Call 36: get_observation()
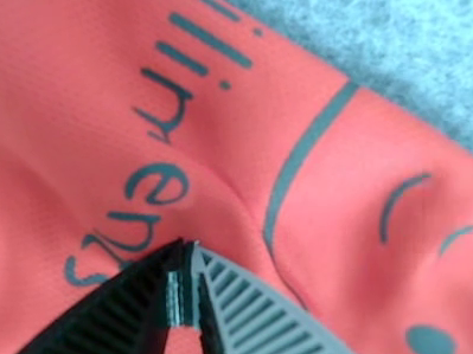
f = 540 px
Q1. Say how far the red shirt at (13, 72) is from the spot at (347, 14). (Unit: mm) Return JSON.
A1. {"estimate_mm": 72}

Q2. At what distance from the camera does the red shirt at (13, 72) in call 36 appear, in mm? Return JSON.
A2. {"estimate_mm": 111}

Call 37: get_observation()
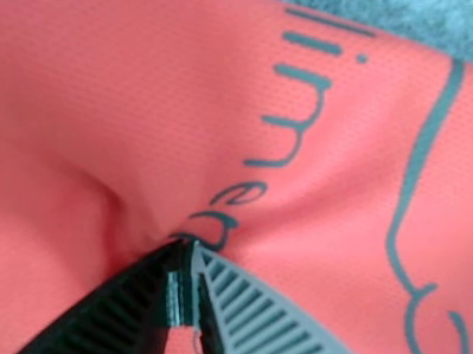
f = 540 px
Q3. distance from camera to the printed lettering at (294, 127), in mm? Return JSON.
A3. {"estimate_mm": 117}

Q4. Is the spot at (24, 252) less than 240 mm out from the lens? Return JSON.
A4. {"estimate": true}

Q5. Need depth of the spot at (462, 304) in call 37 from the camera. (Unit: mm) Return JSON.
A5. {"estimate_mm": 138}

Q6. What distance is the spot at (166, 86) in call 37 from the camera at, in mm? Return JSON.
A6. {"estimate_mm": 111}

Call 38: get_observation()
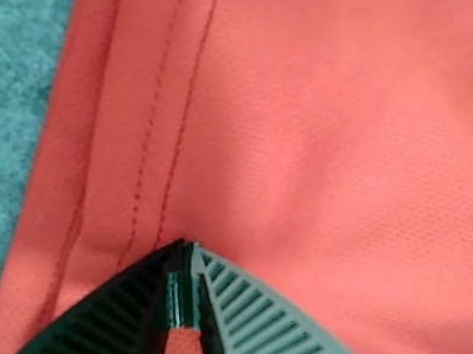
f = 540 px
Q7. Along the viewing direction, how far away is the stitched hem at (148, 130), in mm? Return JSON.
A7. {"estimate_mm": 118}

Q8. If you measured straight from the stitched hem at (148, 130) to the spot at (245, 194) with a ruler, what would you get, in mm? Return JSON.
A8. {"estimate_mm": 26}

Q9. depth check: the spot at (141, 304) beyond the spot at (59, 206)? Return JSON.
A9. {"estimate": false}

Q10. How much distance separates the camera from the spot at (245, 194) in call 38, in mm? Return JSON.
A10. {"estimate_mm": 123}

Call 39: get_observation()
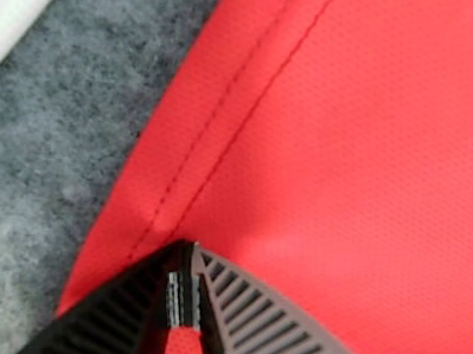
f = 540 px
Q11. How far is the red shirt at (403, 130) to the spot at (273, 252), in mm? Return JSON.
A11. {"estimate_mm": 44}

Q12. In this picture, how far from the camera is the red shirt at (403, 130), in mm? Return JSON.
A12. {"estimate_mm": 133}

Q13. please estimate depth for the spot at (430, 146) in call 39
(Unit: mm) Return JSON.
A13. {"estimate_mm": 135}

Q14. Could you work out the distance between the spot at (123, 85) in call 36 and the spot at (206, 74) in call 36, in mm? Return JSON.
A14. {"estimate_mm": 18}

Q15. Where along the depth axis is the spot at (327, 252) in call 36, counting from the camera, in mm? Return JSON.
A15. {"estimate_mm": 133}

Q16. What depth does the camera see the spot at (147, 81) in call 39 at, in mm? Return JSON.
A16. {"estimate_mm": 131}

